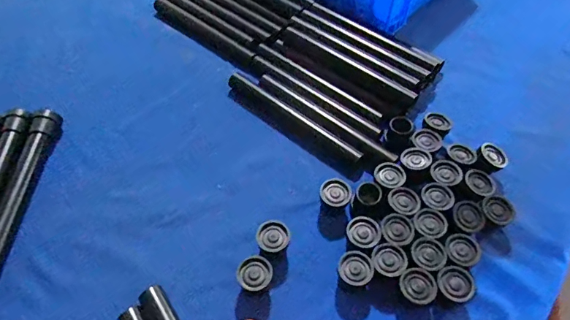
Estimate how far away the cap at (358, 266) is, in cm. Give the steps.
Edge pixels: (337, 268), (374, 269)
Real size ≈ 3.8 cm
Size in pixels = √((374 - 337)² + (269 - 268)²) = 37 px
Focal length ≈ 410 px
Depth = focal length × real size / size in pixels = 410 × 3.8 / 37 = 42.1 cm
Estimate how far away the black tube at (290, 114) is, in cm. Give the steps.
Edge pixels: (229, 78), (361, 159)
Real size ≈ 20.8 cm
Size in pixels = √((361 - 229)² + (159 - 78)²) = 155 px
Depth = focal length × real size / size in pixels = 410 × 20.8 / 155 = 55.0 cm
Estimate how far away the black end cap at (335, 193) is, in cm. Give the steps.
Edge pixels: (319, 192), (352, 192)
Real size ≈ 3.8 cm
Size in pixels = 352 - 319 = 33 px
Depth = focal length × real size / size in pixels = 410 × 3.8 / 33 = 47.2 cm
